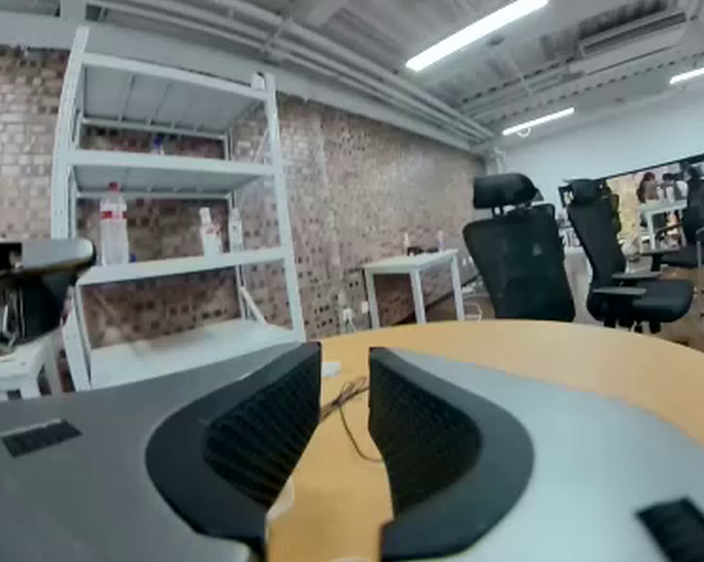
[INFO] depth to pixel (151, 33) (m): 1.15
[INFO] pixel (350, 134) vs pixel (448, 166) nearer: pixel (350, 134)
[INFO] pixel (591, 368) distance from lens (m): 0.39
